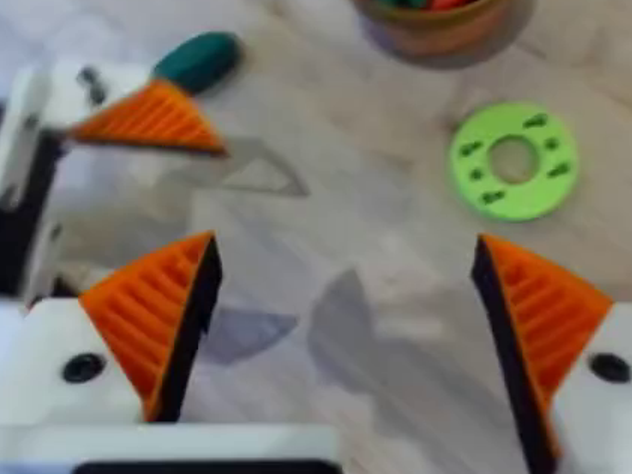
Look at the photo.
Which is the more faraway one, the bucket @ (434, 8) or the surface at (191, 164)? Reply in plain English. I think the surface at (191, 164).
From the camera's point of view, is the surface at (135, 230) or the surface at (568, 180) farther away? Reply in plain English. The more distant is the surface at (135, 230).
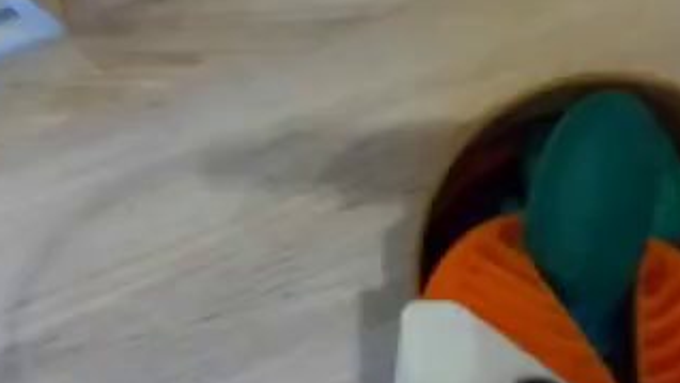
From the camera's point of view, is the surface at (41, 191) or the surface at (492, 152) farther away? Reply in plain English. The more distant is the surface at (41, 191).
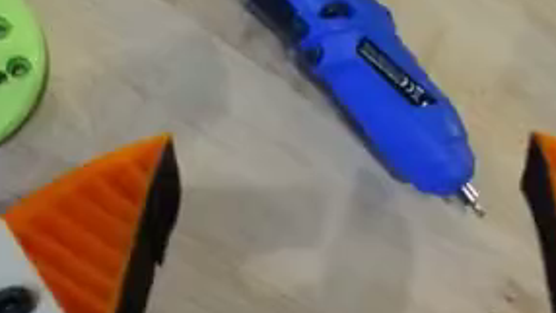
From the camera's point of view, is the surface at (74, 234) or the surface at (339, 177) farther away? Reply in plain English. The more distant is the surface at (339, 177).
